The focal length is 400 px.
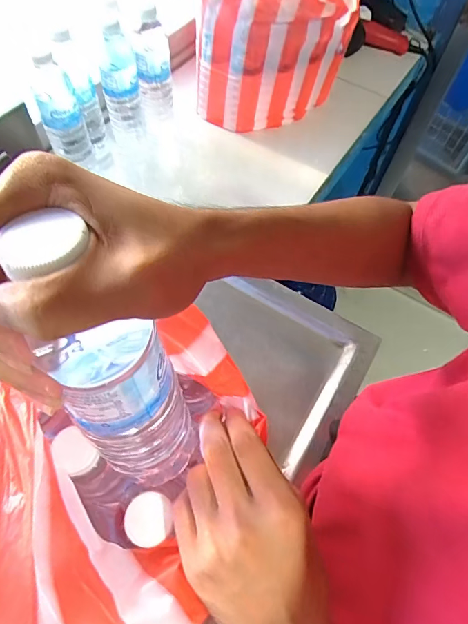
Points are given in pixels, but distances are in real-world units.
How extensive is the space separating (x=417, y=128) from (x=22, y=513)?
138.7 centimetres

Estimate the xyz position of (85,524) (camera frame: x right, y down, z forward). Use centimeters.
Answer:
(-9.0, 12.9, 24.5)

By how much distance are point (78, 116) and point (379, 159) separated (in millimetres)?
1015

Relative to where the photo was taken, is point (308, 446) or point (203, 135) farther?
point (203, 135)

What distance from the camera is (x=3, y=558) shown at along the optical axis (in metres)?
0.198

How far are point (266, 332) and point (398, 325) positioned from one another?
0.561ft

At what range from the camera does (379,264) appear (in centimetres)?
32.0

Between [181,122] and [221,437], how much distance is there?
69.3cm

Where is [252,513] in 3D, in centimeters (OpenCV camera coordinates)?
(1.0, 10.6, 21.3)

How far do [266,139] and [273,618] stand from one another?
0.775 metres

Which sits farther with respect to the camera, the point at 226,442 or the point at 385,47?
the point at 385,47

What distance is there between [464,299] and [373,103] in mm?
754

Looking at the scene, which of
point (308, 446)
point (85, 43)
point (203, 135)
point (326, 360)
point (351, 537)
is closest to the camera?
point (351, 537)

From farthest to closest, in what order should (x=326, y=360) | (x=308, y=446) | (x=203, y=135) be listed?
(x=203, y=135)
(x=326, y=360)
(x=308, y=446)

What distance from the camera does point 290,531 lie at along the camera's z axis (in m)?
0.207

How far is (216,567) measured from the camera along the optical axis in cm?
21.2

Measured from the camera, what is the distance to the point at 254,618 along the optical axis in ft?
0.695

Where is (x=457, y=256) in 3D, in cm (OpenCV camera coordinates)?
(15.7, -3.9, 28.4)

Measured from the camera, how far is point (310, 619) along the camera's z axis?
21.7 centimetres

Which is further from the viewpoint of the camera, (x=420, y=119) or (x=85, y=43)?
(x=420, y=119)

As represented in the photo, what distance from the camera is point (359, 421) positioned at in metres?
0.356

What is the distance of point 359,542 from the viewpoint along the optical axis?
10.93 inches

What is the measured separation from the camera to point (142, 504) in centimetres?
25.5
